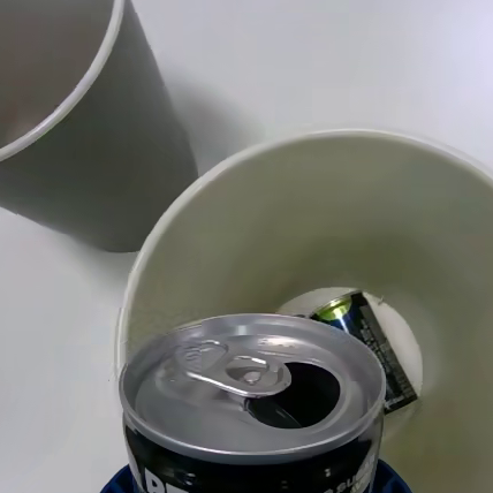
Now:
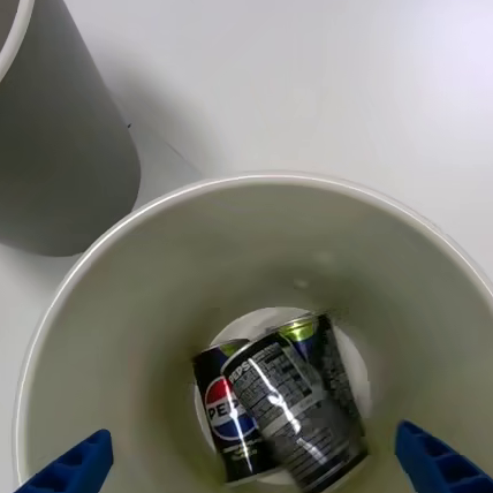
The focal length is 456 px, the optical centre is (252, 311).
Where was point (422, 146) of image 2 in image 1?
[465, 134]
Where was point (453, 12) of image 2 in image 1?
[489, 10]
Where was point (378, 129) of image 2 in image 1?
[422, 121]
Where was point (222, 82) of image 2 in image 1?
[274, 90]
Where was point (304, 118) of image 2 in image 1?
[351, 116]
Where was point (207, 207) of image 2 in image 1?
[278, 164]
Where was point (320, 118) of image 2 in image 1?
[366, 115]
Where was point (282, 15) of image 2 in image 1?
[327, 28]
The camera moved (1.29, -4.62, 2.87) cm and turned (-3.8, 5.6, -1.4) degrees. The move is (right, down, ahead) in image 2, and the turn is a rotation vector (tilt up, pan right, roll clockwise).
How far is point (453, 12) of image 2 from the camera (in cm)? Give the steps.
Same point in image 1: (489, 10)
Lens distortion: too large to triangulate
Depth ~ 43.6 cm
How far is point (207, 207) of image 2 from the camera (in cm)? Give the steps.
Same point in image 1: (278, 164)
Lens distortion: small
With the camera's turn undone = (278, 164) rotated by (3.8, -5.6, 1.4) degrees = (238, 130)
Shift in y = 130 - 207 = -77 px
Pixels from centre = 130 - 311 = -181 px
Depth = (focal length * move down - pixels from centre * move ahead) / shift = (456 * (-4.62) - (-181) * 2.87) / (-77) = (-2106.72 - (-519.47)) / (-77) = -1587.25 / (-77) = 20.6 cm
